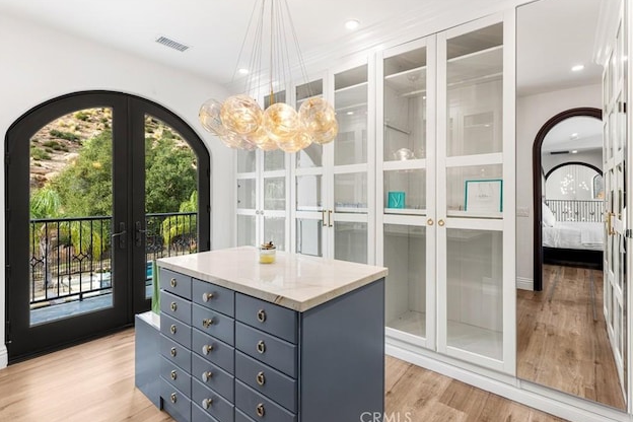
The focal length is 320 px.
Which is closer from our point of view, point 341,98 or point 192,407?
point 192,407

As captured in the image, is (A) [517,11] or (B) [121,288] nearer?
(A) [517,11]

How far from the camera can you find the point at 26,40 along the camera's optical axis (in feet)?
8.82

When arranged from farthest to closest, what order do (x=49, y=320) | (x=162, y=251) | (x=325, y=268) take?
(x=162, y=251)
(x=49, y=320)
(x=325, y=268)

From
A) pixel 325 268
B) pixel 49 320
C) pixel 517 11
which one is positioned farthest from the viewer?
pixel 49 320

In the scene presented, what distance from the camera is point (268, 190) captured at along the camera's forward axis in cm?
388

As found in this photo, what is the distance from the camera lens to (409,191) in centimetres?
274

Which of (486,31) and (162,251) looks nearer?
(486,31)

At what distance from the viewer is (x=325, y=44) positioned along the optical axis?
3.06 m

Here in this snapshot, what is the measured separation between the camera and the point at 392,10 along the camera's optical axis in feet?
8.26

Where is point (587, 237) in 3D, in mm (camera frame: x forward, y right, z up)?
(2004, 1685, -166)

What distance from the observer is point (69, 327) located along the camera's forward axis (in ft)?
9.87

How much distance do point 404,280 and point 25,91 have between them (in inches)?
142

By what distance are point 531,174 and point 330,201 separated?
5.45ft

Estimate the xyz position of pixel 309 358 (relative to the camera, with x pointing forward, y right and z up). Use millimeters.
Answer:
(1322, -27, -602)

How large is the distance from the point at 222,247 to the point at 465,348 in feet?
9.99

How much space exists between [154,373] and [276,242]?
191 centimetres

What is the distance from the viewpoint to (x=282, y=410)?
1.35 meters

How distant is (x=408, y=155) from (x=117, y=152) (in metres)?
2.85

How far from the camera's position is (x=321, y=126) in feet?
6.18

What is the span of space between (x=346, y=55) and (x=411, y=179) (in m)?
1.35

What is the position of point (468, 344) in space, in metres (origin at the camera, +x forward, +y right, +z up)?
(2.45, 1.15, -1.01)

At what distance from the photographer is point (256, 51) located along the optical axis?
327cm
